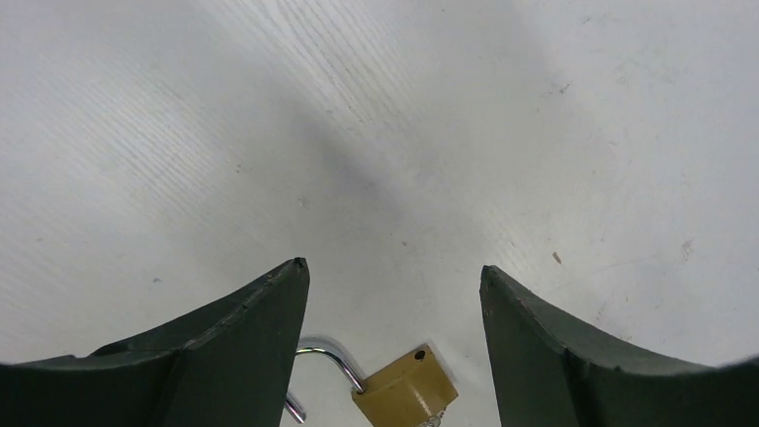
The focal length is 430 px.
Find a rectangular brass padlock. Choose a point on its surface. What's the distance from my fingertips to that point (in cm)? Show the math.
Where the fingertips would meet: at (391, 271), depth ≈ 14.9 cm
Rectangular brass padlock: at (410, 392), depth ≈ 31.1 cm
Ahead = object depth − fingertip depth = 31.1 − 14.9 = 16.2 cm
Right of the fingertips ≈ 0.8 cm
Down from the fingertips ≈ 10.7 cm
Distance = √(ahead² + right² + down²) = √(16.2² + 0.8² + 10.7²) = 19.4 cm
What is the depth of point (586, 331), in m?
0.09
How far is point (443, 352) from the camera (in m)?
0.33
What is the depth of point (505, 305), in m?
0.11
